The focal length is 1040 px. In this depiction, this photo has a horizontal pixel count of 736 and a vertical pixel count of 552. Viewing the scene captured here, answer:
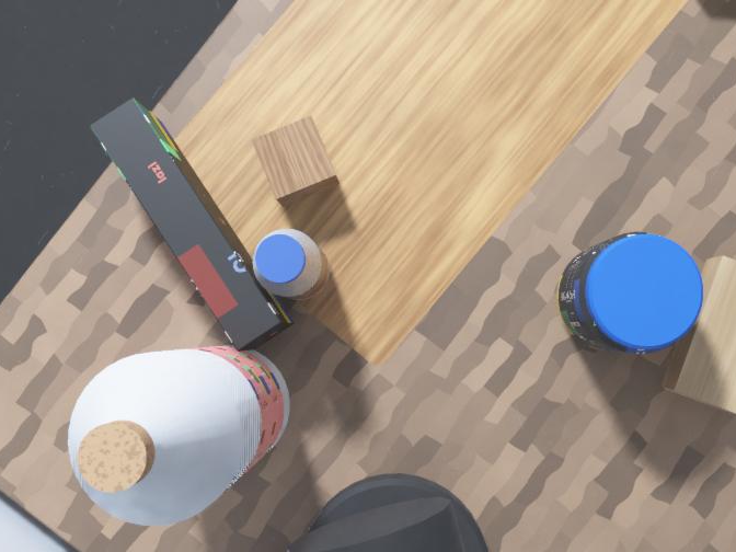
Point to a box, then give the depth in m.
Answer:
[191,225], 0.686 m

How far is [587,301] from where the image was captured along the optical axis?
2.139 ft

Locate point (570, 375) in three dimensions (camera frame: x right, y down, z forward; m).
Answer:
(0.149, 0.073, 0.759)

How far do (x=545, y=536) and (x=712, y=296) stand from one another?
211mm

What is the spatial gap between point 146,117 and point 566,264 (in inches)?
12.48

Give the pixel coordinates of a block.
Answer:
(726,335)

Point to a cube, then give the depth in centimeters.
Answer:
(295, 161), 72.7 centimeters

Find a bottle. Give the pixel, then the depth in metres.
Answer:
(290,264), 0.642 metres

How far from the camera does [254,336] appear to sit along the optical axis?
68.1 centimetres

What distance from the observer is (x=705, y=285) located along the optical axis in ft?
2.414

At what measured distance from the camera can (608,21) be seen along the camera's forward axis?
30.36 inches

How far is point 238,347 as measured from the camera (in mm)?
681

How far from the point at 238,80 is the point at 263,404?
27.2cm

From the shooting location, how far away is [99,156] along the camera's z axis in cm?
168.5

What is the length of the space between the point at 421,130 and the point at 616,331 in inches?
8.84

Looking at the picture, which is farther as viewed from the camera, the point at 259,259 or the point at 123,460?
the point at 259,259

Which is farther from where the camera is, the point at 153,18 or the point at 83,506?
the point at 153,18

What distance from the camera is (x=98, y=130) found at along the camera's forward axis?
0.691m

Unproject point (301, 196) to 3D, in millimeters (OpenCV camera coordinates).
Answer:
(-48, -58, 758)

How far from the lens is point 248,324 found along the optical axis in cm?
68.2
